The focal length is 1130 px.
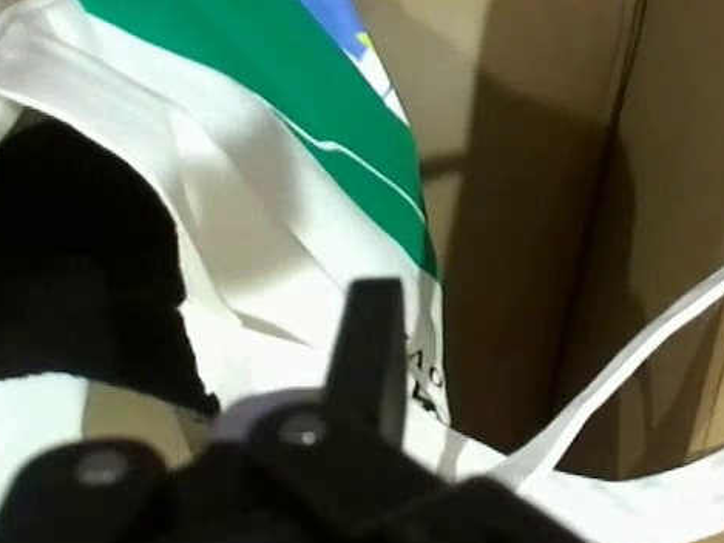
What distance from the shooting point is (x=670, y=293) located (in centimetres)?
46.4

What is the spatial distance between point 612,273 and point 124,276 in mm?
252

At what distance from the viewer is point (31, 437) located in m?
0.485

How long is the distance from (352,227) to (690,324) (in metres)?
0.156

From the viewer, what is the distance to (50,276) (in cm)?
44.7

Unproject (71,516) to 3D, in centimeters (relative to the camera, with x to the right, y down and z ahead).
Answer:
(-2.5, 2.1, 10.6)

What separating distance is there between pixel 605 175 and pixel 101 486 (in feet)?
1.763

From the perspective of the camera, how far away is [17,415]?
1.574 ft

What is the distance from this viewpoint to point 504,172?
62.5 centimetres

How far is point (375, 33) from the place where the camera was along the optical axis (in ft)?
1.948

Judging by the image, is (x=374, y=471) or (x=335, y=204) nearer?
(x=374, y=471)

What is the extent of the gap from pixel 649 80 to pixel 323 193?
0.265 m

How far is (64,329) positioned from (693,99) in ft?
0.897

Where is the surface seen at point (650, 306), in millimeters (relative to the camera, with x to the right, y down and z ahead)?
(129, 16, 495)

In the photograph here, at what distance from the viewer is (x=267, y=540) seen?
0.116 meters

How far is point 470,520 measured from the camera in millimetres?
94

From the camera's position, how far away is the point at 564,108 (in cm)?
61.6

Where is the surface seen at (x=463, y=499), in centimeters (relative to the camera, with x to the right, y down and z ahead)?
(0.9, 1.9, 9.7)

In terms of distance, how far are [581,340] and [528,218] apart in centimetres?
7.5
